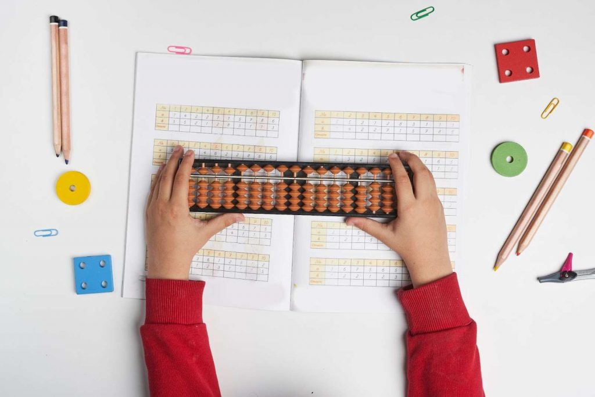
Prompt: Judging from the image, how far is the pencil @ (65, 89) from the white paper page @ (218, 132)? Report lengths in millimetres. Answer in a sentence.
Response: The real-world distance between the pencil @ (65, 89) and the white paper page @ (218, 132) is approximately 195 mm.

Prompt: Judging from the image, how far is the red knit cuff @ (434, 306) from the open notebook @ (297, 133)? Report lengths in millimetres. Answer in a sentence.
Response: The real-world distance between the red knit cuff @ (434, 306) and the open notebook @ (297, 133) is approximately 263 mm.

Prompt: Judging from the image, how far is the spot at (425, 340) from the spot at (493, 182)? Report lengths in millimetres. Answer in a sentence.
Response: The real-world distance between the spot at (425, 340) and the spot at (493, 182) is approximately 210 mm.

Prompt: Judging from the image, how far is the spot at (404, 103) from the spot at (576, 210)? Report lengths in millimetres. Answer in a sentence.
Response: The real-world distance between the spot at (404, 103) and the spot at (576, 210) is approximately 250 mm.

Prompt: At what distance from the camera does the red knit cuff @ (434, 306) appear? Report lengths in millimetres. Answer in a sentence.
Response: From the lens, the red knit cuff @ (434, 306) is about 645 mm away.

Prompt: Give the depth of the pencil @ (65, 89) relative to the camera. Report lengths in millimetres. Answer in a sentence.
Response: The distance between the camera and the pencil @ (65, 89) comes out to 676 mm.

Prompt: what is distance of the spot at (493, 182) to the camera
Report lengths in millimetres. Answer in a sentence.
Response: In this image, the depth of the spot at (493, 182) is roughly 677 mm.

